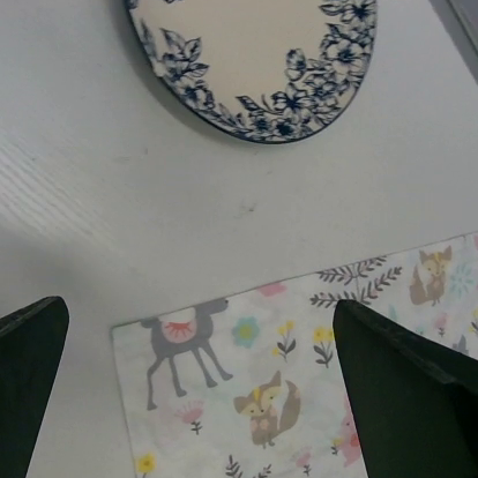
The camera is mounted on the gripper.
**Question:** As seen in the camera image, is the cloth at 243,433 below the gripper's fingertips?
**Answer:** yes

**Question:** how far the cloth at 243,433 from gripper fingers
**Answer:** 25.9 cm

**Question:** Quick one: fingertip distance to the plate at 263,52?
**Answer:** 25.6 cm

